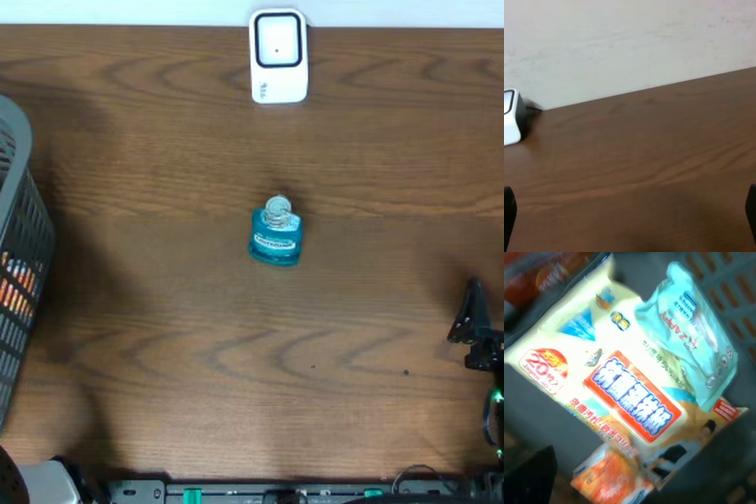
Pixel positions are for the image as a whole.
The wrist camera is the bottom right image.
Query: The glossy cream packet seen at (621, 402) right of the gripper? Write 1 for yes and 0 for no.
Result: 0
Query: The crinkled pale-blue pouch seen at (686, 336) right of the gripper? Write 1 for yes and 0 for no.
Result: 1
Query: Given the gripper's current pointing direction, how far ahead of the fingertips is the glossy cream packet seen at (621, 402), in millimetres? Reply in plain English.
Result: Moving straight along its axis, the tool tip reaches the level of the glossy cream packet seen at (621, 402) after 106 mm.
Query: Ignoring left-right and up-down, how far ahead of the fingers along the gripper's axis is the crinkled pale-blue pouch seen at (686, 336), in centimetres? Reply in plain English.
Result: Moving straight along its axis, the tool tip reaches the level of the crinkled pale-blue pouch seen at (686, 336) after 13.4 cm.
